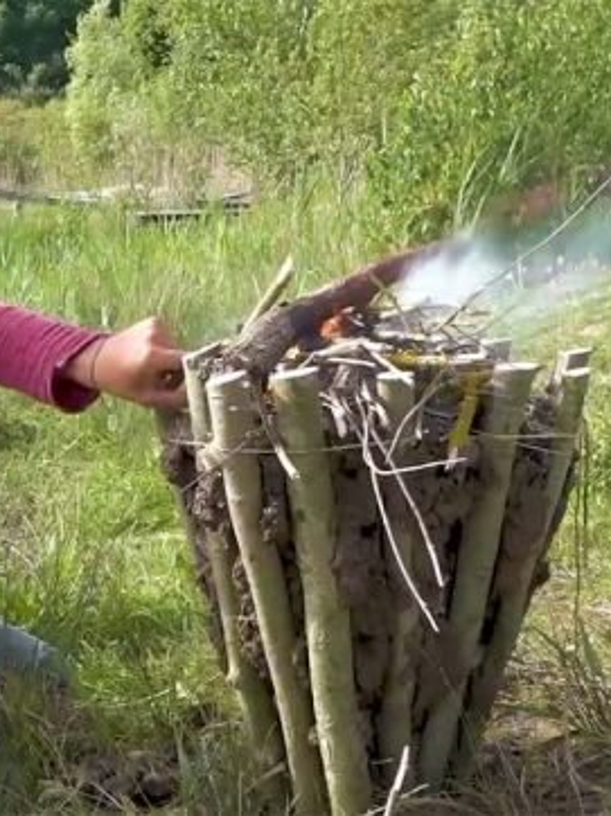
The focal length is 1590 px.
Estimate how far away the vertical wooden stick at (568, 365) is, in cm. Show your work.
Edges: (550, 379), (592, 352)
Real span ≈ 7.9 cm
Span in the image = sqrt((592 - 550)^2 + (379 - 352)^2) = 50 px
Distance from the camera = focal length * real span / span in the image = 1590 * 7.9 / 50 = 251.2 cm
